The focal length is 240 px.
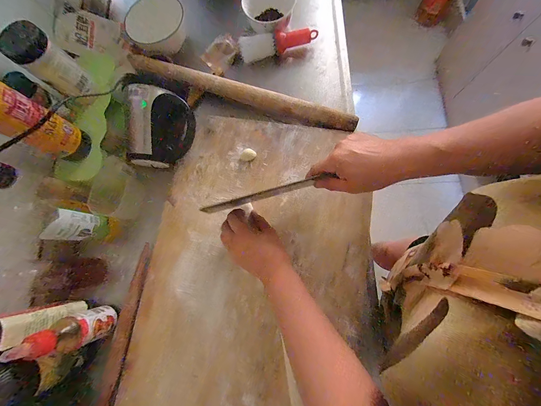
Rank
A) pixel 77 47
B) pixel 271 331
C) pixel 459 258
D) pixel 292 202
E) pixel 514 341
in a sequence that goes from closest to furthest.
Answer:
pixel 514 341
pixel 459 258
pixel 271 331
pixel 292 202
pixel 77 47

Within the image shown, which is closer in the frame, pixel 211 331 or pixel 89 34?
pixel 211 331

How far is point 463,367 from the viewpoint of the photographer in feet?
0.568

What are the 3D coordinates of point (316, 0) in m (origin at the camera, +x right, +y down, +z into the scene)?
(0.108, -0.471, 0.562)

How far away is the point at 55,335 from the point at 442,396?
1.536 feet

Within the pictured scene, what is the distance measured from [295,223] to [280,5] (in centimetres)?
49.0

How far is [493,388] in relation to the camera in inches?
6.00

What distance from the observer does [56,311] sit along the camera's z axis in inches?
15.06

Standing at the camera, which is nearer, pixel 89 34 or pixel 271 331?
pixel 271 331

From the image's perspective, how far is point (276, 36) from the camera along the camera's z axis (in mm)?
515

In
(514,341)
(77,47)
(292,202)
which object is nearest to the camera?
(514,341)

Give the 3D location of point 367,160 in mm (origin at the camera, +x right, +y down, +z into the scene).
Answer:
(126, -55, 314)

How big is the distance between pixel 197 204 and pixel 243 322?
0.225 m

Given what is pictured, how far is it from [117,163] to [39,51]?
7.63 inches

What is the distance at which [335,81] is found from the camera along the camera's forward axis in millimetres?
526

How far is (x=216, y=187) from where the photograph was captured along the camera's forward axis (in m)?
0.465

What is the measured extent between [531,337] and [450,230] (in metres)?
0.122

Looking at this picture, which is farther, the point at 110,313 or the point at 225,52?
the point at 225,52

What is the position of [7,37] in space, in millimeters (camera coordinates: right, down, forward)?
(-383, -241, 352)

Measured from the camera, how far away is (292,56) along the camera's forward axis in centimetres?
52.5

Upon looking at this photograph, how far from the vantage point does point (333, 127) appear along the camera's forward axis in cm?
47.8

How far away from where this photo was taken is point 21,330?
1.063 feet

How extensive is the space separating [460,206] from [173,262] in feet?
1.436
